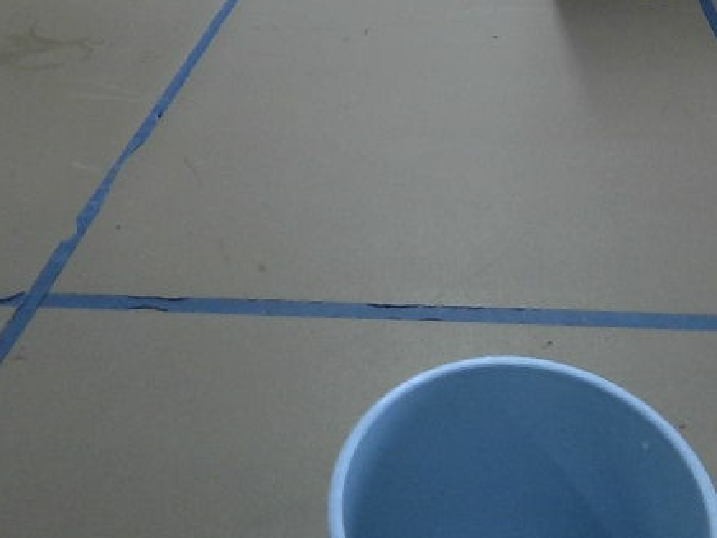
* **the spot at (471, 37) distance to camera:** 58.4 centimetres
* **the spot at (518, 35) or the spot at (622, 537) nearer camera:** the spot at (622, 537)
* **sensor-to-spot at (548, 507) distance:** 20.4 centimetres
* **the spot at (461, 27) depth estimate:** 59.9 centimetres
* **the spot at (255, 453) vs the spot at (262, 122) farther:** the spot at (262, 122)
